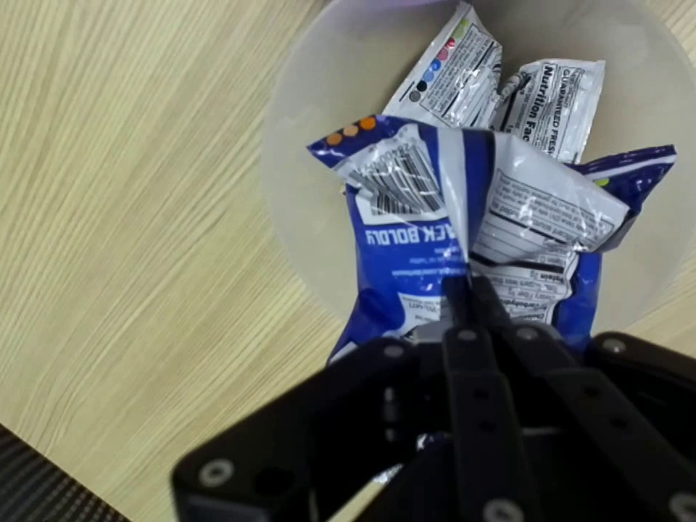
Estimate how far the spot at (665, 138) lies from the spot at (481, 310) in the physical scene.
6.0 in
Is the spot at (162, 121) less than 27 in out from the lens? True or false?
True
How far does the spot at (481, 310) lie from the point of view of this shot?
5.5 in
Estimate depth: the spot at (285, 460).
3.4 in
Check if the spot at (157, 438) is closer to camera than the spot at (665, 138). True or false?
False
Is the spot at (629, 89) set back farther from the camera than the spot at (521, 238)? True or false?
True
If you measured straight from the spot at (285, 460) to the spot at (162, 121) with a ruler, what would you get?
13.2 in
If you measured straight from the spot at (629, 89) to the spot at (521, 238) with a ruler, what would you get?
6.4 in
